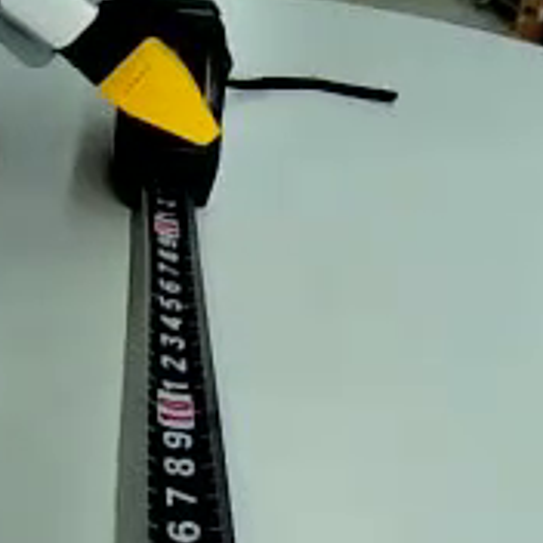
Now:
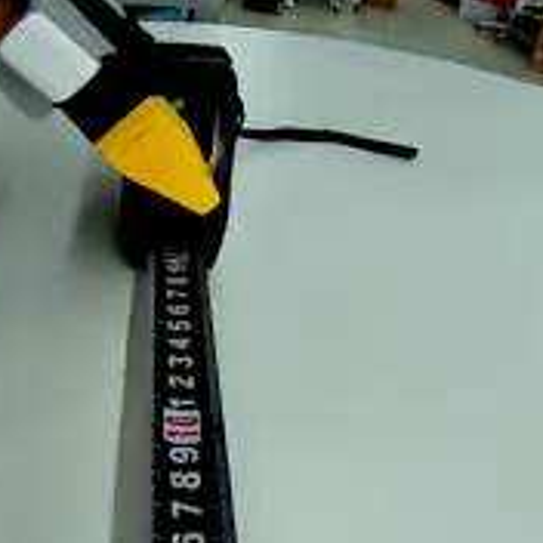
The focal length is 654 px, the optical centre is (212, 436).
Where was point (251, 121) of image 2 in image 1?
[238, 72]
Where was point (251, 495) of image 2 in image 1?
[255, 410]
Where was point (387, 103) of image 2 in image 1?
[372, 55]
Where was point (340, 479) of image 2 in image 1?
[342, 395]
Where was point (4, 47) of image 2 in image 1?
out of view
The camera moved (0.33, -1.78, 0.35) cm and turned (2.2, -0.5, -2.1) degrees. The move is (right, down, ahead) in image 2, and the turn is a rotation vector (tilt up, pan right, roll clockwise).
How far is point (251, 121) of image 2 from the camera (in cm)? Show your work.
Same point in image 1: (238, 72)
Lens distortion: too large to triangulate
Estimated depth ≈ 39.3 cm
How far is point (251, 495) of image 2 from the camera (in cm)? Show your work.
Same point in image 1: (255, 410)
Lens distortion: small
Corrected for the turn = (255, 410) rotated by (-2.2, 0.5, 2.1) degrees = (261, 437)
Shift in y = 437 - 495 = -58 px
Pixels from centre = 437 - 436 = 1 px
Depth = (focal length × move down - pixels from centre × move ahead) / shift = (654 × (-1.78) - 1 × 0.35) / (-58) = (-1164.12 - 0.35) / (-58) = -1164.47 / (-58) = 20.1 cm
